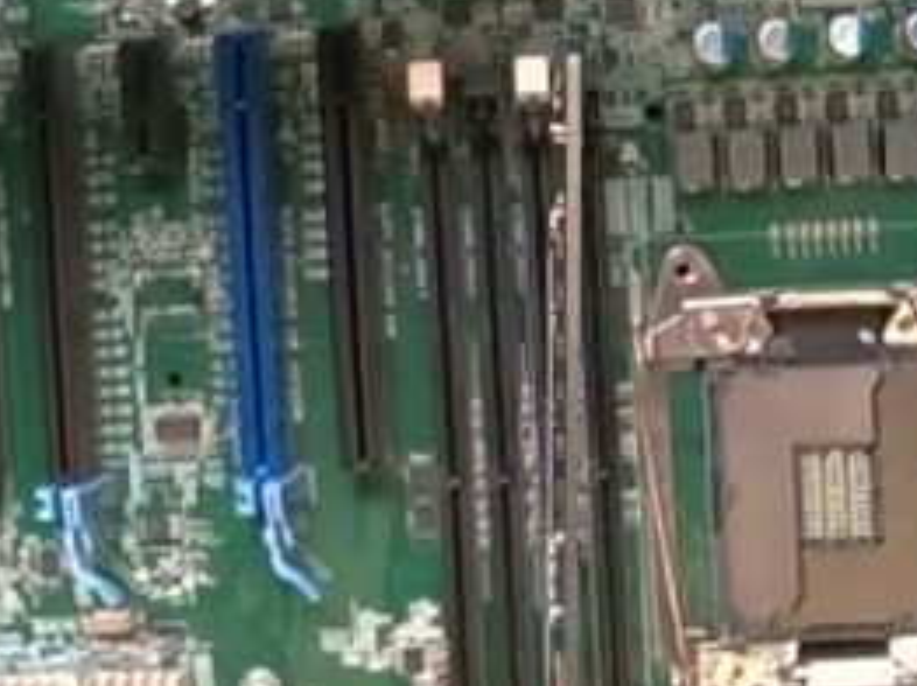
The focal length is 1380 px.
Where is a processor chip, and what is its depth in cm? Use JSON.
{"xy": [834, 453], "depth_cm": 28.0}
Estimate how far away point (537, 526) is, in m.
0.28
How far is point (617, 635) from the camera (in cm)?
27.9
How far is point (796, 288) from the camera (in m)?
0.28
